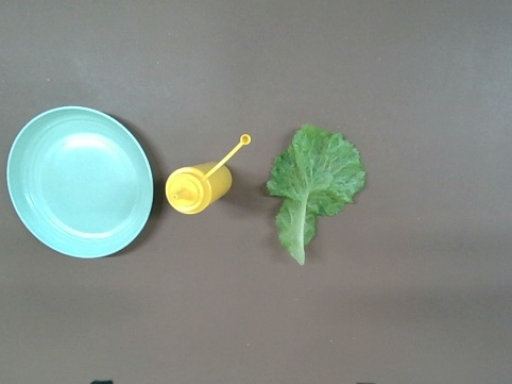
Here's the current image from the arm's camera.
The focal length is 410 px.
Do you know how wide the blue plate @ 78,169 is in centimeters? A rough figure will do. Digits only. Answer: 20
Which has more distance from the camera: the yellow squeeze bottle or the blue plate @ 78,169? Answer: blue plate
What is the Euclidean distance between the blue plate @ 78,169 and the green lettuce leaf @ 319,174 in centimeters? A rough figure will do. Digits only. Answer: 32
